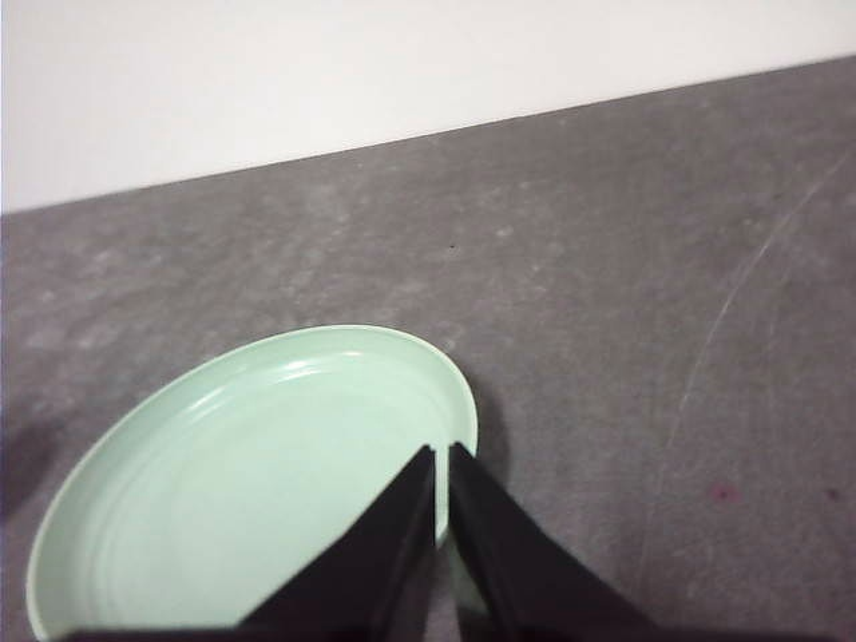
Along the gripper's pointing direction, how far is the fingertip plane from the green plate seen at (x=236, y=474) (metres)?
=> 0.148 m
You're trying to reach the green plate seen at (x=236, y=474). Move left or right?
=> left
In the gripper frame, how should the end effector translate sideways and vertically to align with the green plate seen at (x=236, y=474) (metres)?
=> left 0.101 m / down 0.108 m
